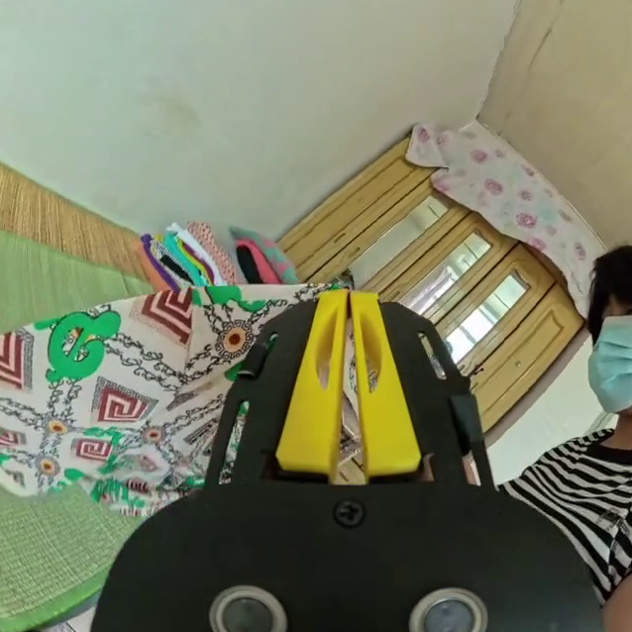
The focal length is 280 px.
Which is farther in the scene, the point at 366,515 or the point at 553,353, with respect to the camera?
the point at 553,353

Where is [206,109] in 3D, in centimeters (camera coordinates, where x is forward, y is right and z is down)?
(86.0, -44.8, -78.4)

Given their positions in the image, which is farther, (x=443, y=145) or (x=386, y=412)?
(x=443, y=145)

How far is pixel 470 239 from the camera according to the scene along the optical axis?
189.4 cm

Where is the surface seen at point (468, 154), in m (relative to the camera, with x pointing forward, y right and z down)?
(1.908, 1.277, -1.390)

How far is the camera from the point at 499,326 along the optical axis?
183.3 centimetres

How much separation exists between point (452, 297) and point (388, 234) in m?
0.68

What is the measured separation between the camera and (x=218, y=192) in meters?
1.26

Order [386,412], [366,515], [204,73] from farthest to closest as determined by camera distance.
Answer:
[204,73], [386,412], [366,515]

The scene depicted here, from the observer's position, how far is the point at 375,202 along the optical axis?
6.563 feet

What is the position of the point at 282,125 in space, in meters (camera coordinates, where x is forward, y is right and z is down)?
(1.193, -0.188, -0.940)

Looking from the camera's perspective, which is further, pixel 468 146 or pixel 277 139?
pixel 468 146

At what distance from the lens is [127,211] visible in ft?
3.08

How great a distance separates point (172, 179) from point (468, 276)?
1.99 m

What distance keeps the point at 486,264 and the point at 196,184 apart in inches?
79.08

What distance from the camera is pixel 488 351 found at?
1.84 meters

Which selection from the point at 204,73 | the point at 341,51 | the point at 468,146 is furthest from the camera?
the point at 468,146

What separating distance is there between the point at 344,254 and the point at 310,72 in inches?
48.49

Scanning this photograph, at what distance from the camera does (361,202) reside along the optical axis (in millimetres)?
1998

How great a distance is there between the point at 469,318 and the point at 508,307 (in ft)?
1.15

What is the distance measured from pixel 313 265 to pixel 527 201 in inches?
70.88

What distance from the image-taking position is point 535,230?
1.61 m

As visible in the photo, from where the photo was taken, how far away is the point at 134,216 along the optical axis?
98.1 cm
